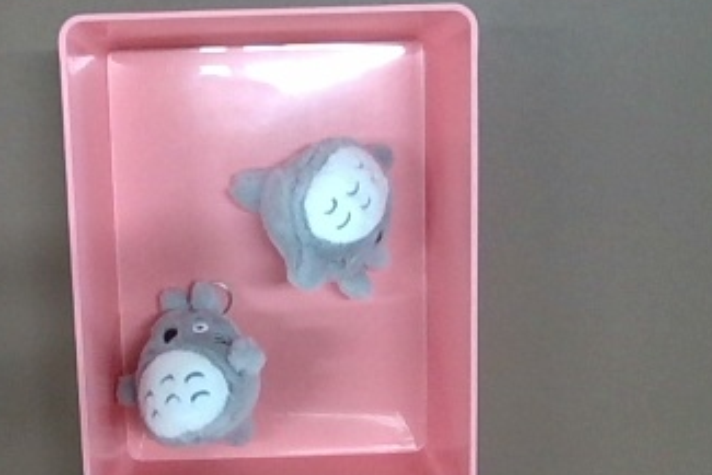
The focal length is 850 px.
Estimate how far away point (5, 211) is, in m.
0.60
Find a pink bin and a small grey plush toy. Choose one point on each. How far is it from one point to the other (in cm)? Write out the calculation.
Pink bin: at (180, 101), depth ≈ 59.0 cm
Small grey plush toy: at (196, 386), depth ≈ 53.9 cm
Gap in the image plane ≈ 18.8 cm
Depth gap = 59.0 - 53.9 = 5.1 cm
Distance = sqrt(gap in the image plane^2 + depth gap^2) = sqrt(18.8^2 + 5.1^2) = 19.5 cm
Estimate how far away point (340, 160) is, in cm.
52.9
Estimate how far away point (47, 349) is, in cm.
61.2
